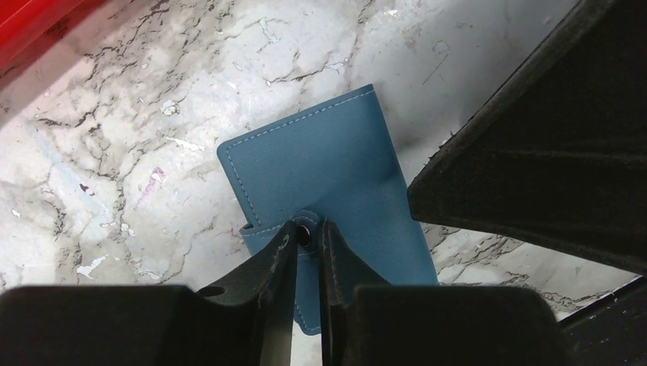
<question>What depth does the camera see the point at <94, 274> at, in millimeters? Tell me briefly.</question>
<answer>The distance from the camera to the point at <94, 274> is 176 millimeters.</answer>
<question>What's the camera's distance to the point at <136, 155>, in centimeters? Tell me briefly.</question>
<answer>The z-distance from the camera to the point at <136, 155> is 16.1 centimeters.</answer>
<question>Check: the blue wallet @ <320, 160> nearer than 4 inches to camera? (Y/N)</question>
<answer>N</answer>
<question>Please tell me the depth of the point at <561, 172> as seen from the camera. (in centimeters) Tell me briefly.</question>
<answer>The depth of the point at <561, 172> is 7.6 centimeters.</answer>
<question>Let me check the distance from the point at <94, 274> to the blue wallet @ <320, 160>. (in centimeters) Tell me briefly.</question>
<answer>From the point at <94, 274> to the blue wallet @ <320, 160> it is 14.0 centimeters.</answer>
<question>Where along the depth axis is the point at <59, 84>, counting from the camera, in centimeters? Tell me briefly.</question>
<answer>From the lens, the point at <59, 84> is about 15.3 centimeters away.</answer>
